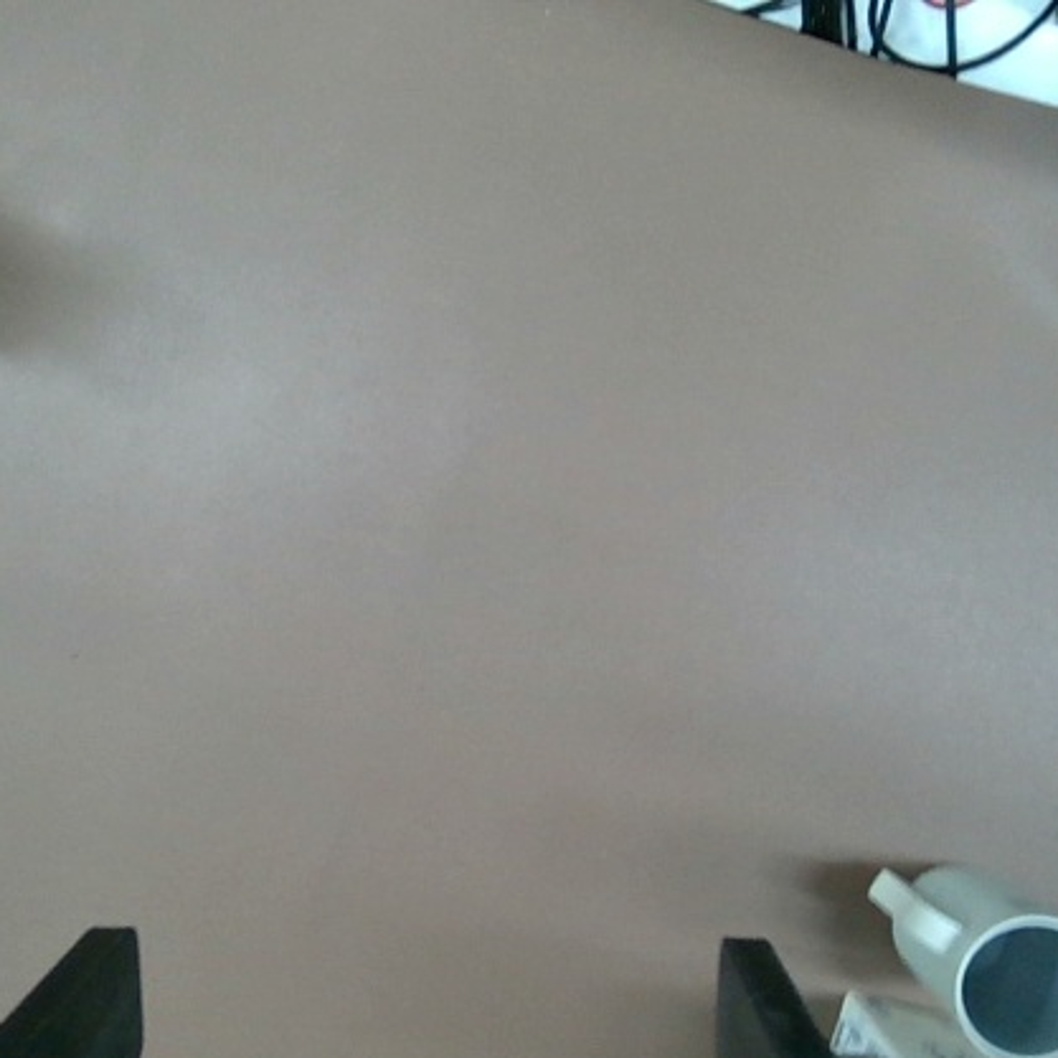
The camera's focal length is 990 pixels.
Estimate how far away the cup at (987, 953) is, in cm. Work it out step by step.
Physical span ≈ 7.3 cm
Opposite edges: (942, 999), (1037, 904)
Apparent span = √((1037 - 942)² + (999 - 904)²) = 134 px
Distance = focal length · physical span / apparent span = 990 · 7.3 / 134 = 53.9 cm
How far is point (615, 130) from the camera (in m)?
0.58
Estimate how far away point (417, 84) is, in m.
0.58
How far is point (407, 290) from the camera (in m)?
0.59
